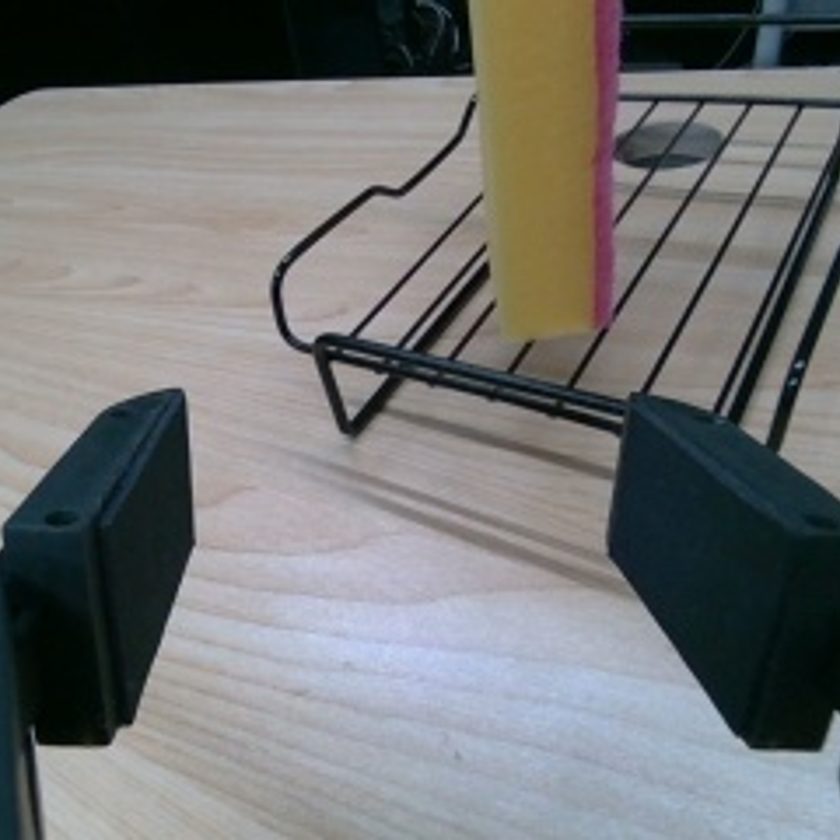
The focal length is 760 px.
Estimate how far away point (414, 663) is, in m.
0.190
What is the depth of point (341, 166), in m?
0.411
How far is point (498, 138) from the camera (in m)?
0.177
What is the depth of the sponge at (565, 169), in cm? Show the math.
Physical size ≈ 2.9 cm
Endpoints: (484, 169), (610, 169)
Size in the image = 610 - 484 = 126 px
Depth = focal length * physical size / size in the image = 760 * 2.9 / 126 = 17.5 cm
